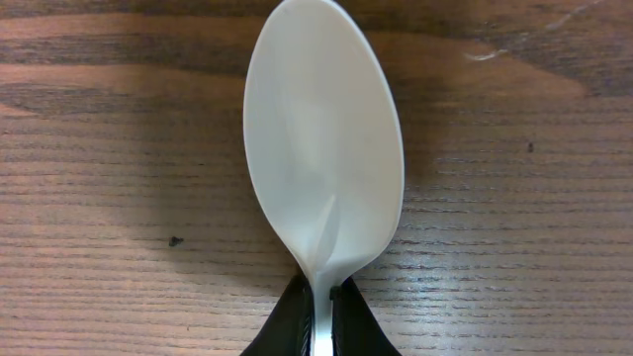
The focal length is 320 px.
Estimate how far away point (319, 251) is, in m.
0.09
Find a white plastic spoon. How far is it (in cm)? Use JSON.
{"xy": [323, 138], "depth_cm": 7.9}
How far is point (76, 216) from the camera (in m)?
0.09
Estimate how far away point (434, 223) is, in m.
0.09
